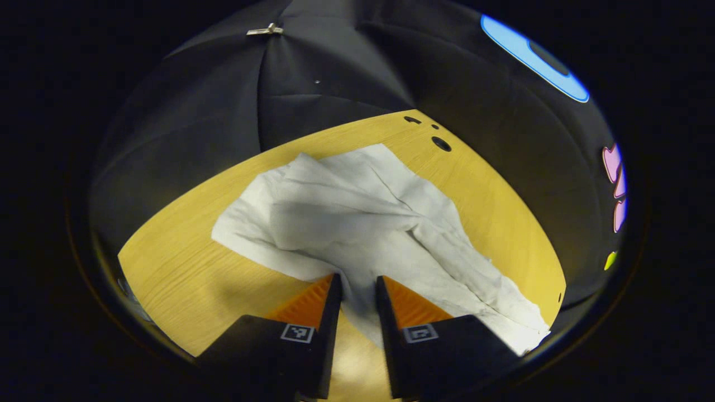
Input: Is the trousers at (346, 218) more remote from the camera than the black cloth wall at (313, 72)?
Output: No.
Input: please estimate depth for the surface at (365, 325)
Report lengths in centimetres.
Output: 10.9
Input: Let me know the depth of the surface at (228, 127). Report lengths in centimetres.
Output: 33.9
